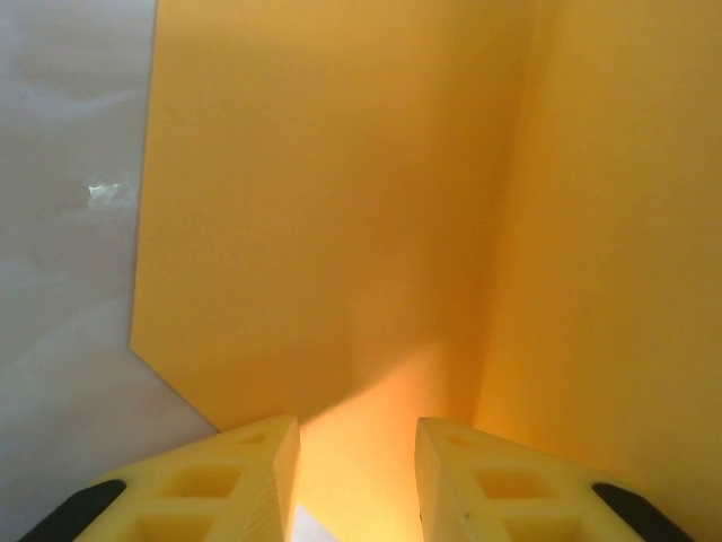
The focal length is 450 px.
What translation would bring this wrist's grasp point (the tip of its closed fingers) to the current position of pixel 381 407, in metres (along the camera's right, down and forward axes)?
(0.006, -0.005, 0.006)

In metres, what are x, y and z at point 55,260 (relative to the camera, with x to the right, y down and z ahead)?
(-0.042, -0.002, 0.061)

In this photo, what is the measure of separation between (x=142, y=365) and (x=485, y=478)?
58 mm

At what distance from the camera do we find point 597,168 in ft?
0.24

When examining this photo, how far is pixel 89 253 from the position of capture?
0.06 m

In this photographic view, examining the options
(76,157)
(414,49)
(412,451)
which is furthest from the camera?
(412,451)

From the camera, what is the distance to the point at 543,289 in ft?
0.28

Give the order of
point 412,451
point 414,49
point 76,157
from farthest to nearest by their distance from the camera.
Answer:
point 412,451 → point 414,49 → point 76,157

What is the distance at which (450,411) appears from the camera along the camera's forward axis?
0.11 m

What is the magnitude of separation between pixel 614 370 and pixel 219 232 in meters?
0.07

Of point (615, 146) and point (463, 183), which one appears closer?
point (615, 146)

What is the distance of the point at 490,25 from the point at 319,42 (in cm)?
3.9

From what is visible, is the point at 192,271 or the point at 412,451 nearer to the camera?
the point at 192,271

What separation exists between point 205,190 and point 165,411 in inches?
1.51

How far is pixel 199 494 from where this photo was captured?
0.07 m

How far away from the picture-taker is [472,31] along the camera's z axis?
0.09 meters

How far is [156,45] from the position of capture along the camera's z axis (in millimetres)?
64

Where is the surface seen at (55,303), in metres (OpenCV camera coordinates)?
(-0.042, 0.004, 0.063)

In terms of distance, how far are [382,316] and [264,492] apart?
4.3 cm

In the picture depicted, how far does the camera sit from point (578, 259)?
77mm

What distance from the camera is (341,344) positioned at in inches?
3.58

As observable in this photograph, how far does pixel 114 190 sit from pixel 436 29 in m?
0.07

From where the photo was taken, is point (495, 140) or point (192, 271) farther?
point (495, 140)

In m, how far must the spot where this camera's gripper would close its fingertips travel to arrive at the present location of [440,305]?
0.03

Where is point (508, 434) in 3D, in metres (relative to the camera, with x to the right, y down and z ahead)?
(0.032, 0.033, 0.092)

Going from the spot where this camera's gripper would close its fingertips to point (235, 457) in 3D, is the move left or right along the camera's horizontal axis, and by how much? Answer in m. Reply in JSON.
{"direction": "left", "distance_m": 0.020}
